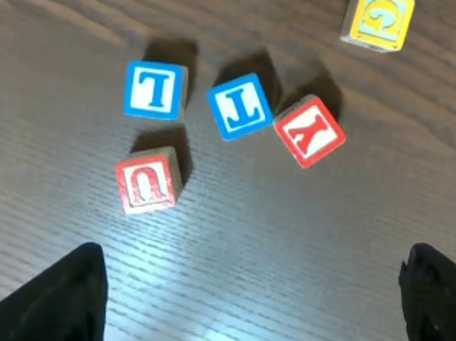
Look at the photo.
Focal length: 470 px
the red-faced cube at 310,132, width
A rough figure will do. 3cm
